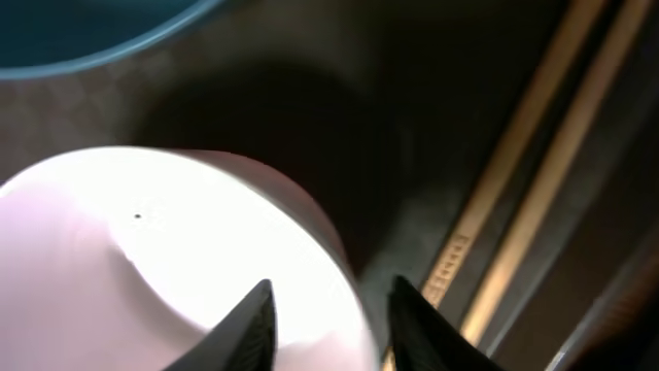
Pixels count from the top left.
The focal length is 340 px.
Q: Work out how far the surface at [330, 204] is from the camera's viewpoint. [inches] Digits only.
A: 4.9
Q: please estimate depth for the surface at [503, 153]
[inches] Digits only.
A: 4.3
Q: I want the one farther from the camera, the surface at [81, 271] or the surface at [200, 276].
A: surface at [200, 276]
